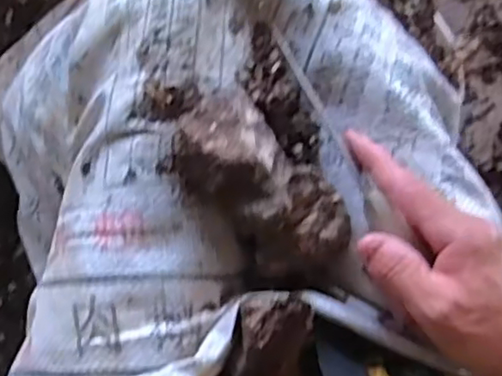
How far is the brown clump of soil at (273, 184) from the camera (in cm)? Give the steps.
Endpoints: (190, 110), (328, 260)
Physical span ≈ 11.2 cm
Span in the image = √((328 − 190)² + (260 − 110)²) = 204 px
Focal length ≈ 620 px
Depth = focal length × physical span ÷ span in the image = 620 × 11.2 ÷ 204 = 34.0 cm
